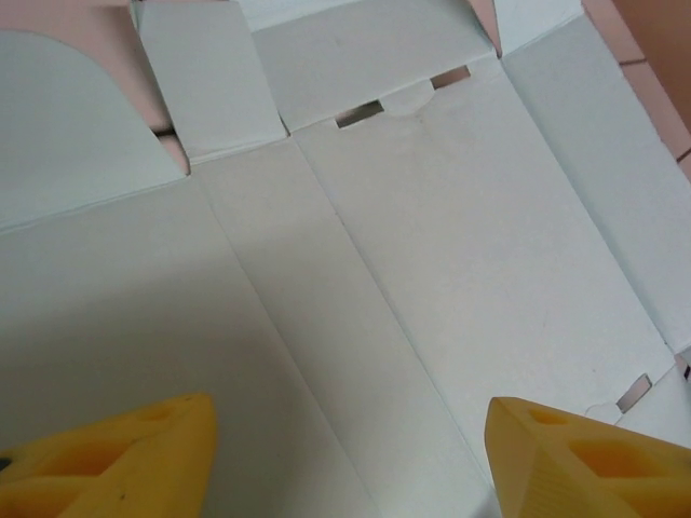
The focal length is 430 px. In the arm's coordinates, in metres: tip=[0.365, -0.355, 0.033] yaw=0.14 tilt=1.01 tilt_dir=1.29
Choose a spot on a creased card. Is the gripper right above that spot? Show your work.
Creased card: pixel (356, 248)
Where the gripper would land: (297, 422)
Offset right in the image ≈ 0.017 m
Offset up in the image ≈ 0.054 m
Image right, in the arm's axes = (cos(yaw), sin(yaw)) = (cos(0.14), sin(0.14)) = (0.990, 0.140)
Image up, in the arm's axes = (-sin(yaw), cos(yaw)) = (-0.140, 0.990)
Move = offset right × image right + offset up × image up = 0.017 × (0.990, 0.140) + 0.054 × (-0.140, 0.990) = (0.009, 0.056) m
Target = tip + move = (0.365, -0.355) + (0.009, 0.056) = (0.374, -0.299) m
Length of the move = √(0.009² + 0.056²) = 0.057 m
Lined up (within 0.02 m)? 0.057 ≥ 0.02, so no
